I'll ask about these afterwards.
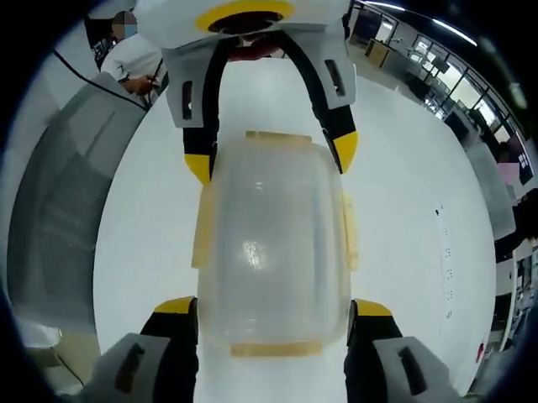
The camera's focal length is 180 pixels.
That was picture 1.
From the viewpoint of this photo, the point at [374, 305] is 8 centimeters away.
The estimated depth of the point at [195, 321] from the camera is 8 centimeters.
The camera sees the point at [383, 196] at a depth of 22 centimeters.
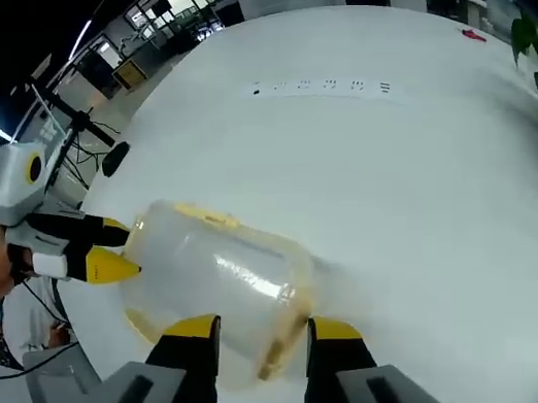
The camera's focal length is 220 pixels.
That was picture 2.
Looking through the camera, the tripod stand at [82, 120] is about 55 centimeters away.
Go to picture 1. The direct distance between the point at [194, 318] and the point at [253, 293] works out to 6 centimeters.
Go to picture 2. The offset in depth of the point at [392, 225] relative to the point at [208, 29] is -289 centimeters.
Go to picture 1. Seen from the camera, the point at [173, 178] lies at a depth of 21 centimeters.
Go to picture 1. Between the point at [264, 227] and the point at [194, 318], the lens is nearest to the point at [194, 318].
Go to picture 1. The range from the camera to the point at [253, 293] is 14 centimeters.
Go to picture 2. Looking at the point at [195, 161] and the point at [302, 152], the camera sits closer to the point at [302, 152].
